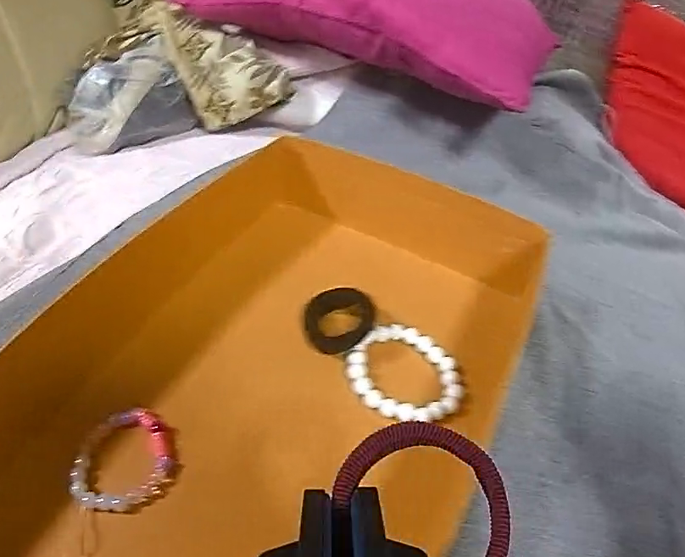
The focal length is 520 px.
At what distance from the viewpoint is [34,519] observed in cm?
18.7

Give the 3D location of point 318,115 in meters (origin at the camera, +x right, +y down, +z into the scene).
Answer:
(-0.026, -0.186, 0.571)

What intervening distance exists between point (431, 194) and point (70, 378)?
250 mm

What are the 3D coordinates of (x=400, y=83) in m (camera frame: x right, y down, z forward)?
(0.065, -0.223, 0.560)

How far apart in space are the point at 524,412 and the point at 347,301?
122 millimetres

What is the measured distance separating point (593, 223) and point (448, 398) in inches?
12.78

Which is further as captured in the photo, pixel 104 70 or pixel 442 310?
pixel 104 70

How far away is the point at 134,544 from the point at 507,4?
2.025 feet

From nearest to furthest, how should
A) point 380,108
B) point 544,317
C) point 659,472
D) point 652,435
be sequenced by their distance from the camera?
point 659,472, point 652,435, point 544,317, point 380,108

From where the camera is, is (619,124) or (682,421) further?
(619,124)

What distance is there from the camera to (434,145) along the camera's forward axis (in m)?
0.530

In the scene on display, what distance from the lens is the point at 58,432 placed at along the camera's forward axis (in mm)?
224

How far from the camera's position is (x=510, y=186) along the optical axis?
52.1cm

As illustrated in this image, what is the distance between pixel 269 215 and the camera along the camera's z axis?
389 millimetres

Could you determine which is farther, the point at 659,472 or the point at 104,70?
the point at 104,70

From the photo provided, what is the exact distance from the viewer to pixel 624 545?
0.726ft

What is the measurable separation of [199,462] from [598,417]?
237mm

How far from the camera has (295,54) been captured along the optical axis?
57.0 centimetres

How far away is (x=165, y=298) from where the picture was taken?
30.2cm

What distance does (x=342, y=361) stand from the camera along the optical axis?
0.936 feet

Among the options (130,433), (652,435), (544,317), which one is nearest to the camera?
(130,433)

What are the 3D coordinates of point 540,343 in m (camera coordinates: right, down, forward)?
(0.132, 0.040, 0.329)

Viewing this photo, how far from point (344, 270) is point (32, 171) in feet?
1.092
